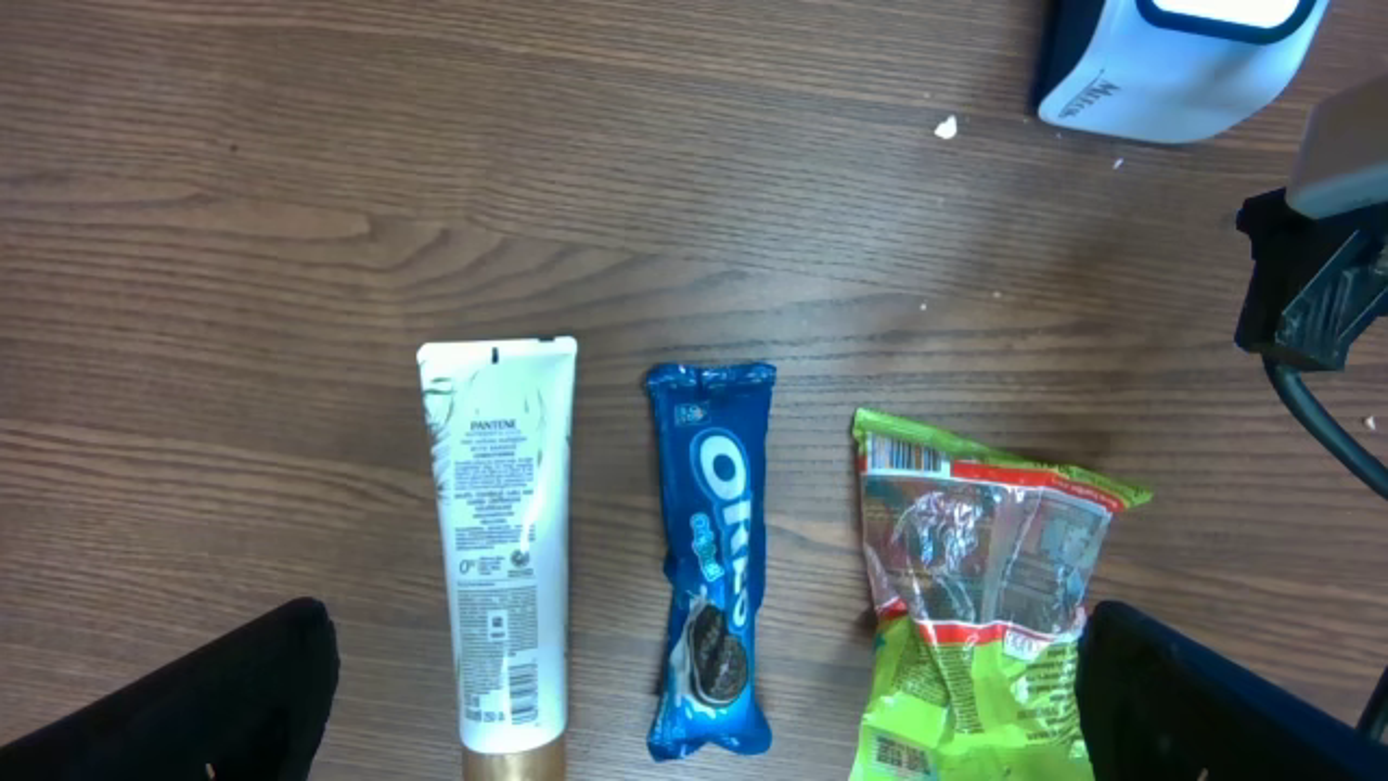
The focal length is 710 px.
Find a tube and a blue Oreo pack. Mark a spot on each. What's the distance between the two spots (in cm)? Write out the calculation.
Tube: at (499, 382), depth ≈ 34.0 cm
Blue Oreo pack: at (710, 402), depth ≈ 32.8 cm
Gap in the image plane ≈ 10.1 cm
Depth gap = 34.0 − 32.8 = 1.2 cm
Straight-line distance = √(gap in the image plane² + depth gap²) = √(10.1² + 1.2²) = 10.2 cm
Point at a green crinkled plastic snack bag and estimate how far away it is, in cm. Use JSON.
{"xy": [985, 521], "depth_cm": 32.4}
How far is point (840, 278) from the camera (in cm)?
35.4
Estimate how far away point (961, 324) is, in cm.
35.7
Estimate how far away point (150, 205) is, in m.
0.344
